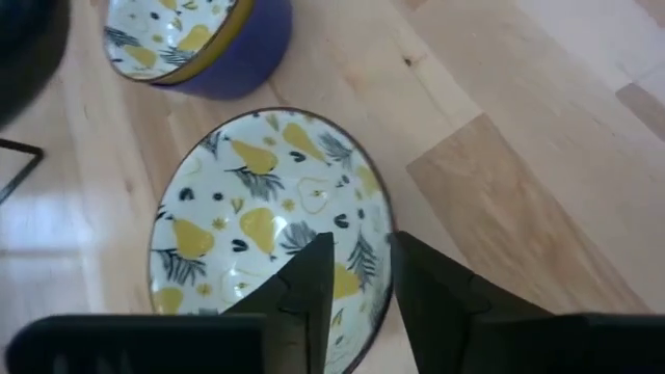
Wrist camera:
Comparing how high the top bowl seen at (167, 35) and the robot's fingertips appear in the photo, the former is higher.
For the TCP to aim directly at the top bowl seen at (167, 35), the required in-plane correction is 5.2 inches to the left and 3.1 inches up.
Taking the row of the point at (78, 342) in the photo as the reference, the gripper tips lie above it.
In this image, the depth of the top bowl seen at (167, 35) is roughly 9.5 inches.
